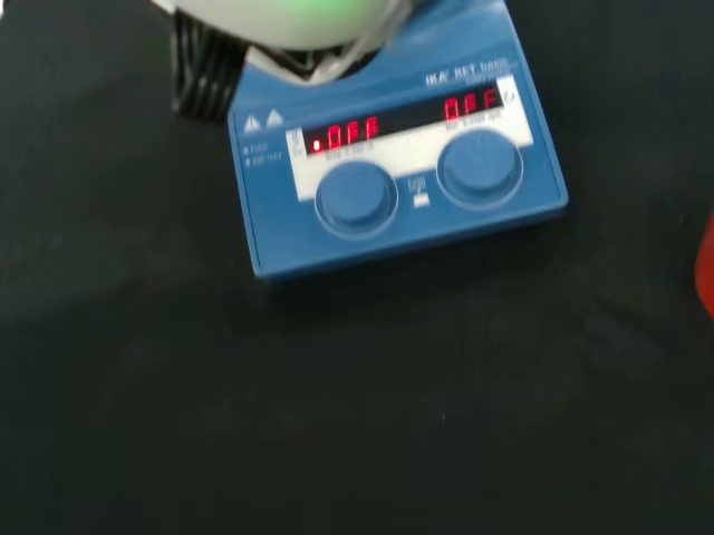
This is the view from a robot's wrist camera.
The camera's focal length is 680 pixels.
Range to pixel <310, 269>? Report lengths in centimeters.
Answer:
35.3 centimetres
Estimate depth: pixel <478, 183>. Report lengths in centimeters.
Answer:
33.6 centimetres
which of pixel <54, 347> and pixel <312, 490> does the camera see from farther away
Answer:
pixel <54, 347>
Estimate how far from the lens pixel <432, 166> is. Report lengths in centimeters.
Answer:
35.3 centimetres
Pixel <280, 502> or pixel <98, 81>: which one is farther away from the camera?
Answer:
pixel <98, 81>
